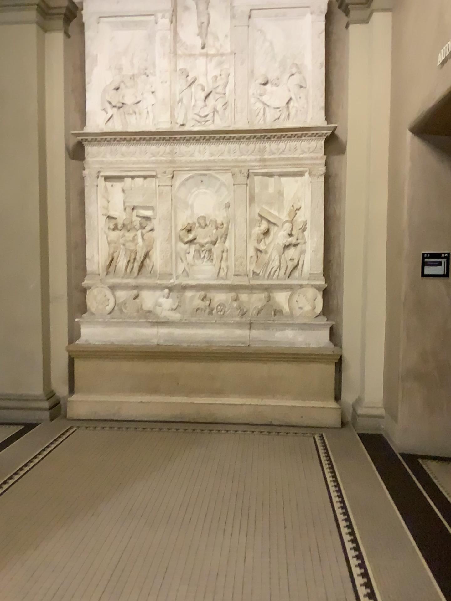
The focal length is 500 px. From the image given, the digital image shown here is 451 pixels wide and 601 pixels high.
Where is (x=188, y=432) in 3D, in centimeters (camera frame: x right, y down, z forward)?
(-36, 126, 472)

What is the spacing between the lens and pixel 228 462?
3996 millimetres

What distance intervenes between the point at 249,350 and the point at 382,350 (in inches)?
50.3

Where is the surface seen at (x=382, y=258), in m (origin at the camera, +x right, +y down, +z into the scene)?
(1.46, -0.38, 4.68)

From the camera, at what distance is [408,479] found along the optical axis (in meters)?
3.68

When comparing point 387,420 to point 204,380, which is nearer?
point 387,420

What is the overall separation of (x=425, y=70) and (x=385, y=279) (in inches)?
70.6

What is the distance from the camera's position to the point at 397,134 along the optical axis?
434cm

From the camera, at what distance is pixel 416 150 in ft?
13.5

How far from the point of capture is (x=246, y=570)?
8.43 ft

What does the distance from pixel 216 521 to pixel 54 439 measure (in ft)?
6.63

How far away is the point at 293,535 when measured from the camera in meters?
2.90

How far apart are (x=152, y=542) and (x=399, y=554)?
1.36 metres

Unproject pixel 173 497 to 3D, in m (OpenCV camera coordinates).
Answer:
(-0.35, 1.34, 3.37)

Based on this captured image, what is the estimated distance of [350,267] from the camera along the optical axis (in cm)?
499

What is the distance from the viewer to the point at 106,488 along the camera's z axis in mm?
3500

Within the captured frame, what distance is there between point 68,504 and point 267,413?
7.19 feet

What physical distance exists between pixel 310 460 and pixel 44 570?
218 centimetres

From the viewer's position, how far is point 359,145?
4980 millimetres
